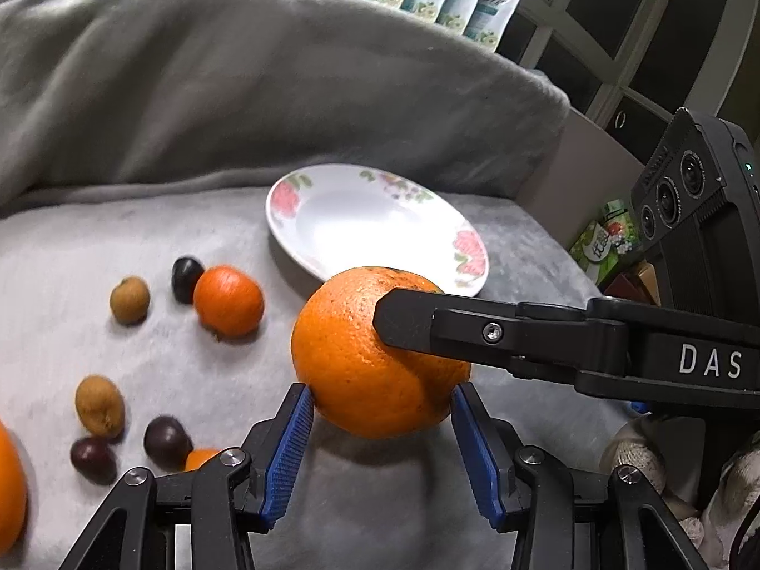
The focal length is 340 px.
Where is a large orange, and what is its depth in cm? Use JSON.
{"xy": [372, 388], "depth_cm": 11.0}
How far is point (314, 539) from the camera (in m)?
0.119
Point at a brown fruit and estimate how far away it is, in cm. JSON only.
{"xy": [97, 398], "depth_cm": 10.7}
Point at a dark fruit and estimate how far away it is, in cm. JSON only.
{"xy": [168, 446], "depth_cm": 11.4}
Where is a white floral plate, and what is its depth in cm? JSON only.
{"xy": [338, 217], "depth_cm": 27.9}
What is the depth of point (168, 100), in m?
0.199
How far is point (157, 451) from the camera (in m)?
0.111
